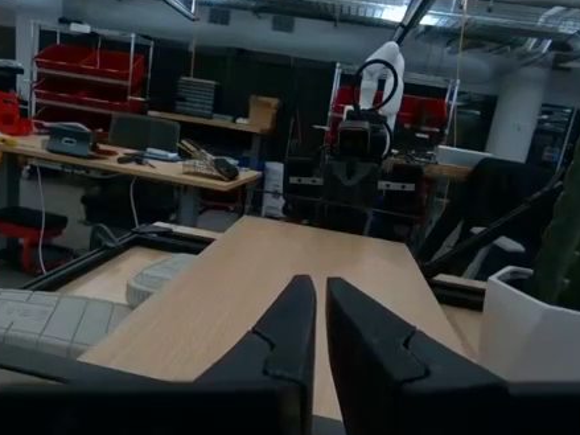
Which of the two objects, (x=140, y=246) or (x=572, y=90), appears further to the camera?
(x=572, y=90)

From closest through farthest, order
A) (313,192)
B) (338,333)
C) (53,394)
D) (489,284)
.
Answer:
(53,394)
(338,333)
(489,284)
(313,192)

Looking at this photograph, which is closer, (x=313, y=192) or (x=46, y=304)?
(x=46, y=304)

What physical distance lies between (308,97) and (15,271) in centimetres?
352.8

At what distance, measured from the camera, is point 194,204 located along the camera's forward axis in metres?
2.68

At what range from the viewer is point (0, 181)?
2.81m

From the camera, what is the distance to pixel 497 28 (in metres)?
4.64

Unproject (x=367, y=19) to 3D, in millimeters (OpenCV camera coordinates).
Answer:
(890, -2266, 4938)

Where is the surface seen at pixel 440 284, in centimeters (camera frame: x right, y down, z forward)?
(27.7, 12.4, 78.9)

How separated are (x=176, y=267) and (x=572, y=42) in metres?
5.51

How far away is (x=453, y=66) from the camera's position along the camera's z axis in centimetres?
476.0

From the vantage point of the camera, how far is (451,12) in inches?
181.65

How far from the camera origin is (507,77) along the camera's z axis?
15.580ft

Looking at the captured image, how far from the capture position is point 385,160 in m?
0.61

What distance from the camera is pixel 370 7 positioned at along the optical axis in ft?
16.07

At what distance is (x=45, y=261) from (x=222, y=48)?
3.49 metres

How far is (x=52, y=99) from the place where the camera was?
5.33 meters

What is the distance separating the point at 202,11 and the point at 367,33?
6.517 feet

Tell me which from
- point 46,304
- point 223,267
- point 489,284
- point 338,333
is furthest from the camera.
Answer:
point 489,284

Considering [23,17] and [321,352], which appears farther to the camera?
[23,17]

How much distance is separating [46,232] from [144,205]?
2.080 ft

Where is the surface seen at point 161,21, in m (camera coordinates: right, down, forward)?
(-1.561, -2.378, 5.190)

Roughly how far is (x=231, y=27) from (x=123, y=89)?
1.57 m
